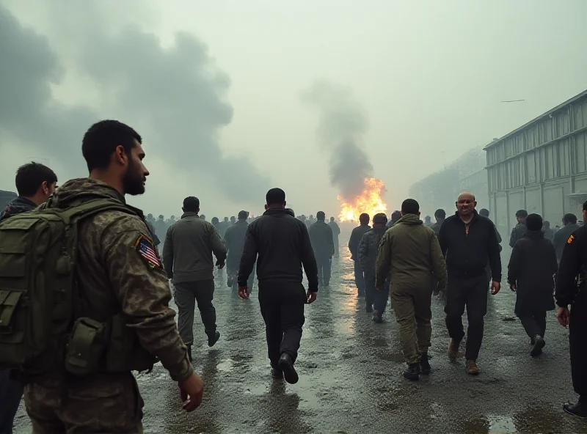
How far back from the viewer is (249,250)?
5.10 metres

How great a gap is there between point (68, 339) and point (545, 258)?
6.17 metres

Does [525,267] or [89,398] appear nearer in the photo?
[89,398]

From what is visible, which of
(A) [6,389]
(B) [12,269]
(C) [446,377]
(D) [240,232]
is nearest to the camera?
(B) [12,269]

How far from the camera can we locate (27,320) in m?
1.72

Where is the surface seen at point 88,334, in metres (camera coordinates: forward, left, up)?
(1.76, 0.86, -0.49)

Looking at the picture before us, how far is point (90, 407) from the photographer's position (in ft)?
5.89

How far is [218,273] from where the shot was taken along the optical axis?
1762cm

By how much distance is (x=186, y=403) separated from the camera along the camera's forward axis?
7.00 ft

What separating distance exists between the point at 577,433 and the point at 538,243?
10.6ft

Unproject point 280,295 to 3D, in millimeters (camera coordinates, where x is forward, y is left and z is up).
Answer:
(4816, 147, -905)

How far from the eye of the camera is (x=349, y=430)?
354 centimetres

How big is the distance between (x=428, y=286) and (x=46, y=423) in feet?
13.9

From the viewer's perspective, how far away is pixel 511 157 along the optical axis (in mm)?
30516

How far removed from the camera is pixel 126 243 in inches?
73.6

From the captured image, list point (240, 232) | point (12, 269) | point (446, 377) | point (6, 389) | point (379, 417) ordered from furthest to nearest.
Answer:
point (240, 232) > point (446, 377) > point (379, 417) > point (6, 389) > point (12, 269)

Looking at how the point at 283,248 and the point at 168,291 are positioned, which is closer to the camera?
the point at 168,291

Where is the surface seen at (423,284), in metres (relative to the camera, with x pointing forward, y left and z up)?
(5.07, -1.56, -0.81)

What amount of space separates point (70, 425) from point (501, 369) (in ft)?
15.8

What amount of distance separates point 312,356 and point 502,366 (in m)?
2.36

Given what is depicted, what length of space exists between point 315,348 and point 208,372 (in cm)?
167

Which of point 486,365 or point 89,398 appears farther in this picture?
point 486,365

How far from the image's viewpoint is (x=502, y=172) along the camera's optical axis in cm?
3247
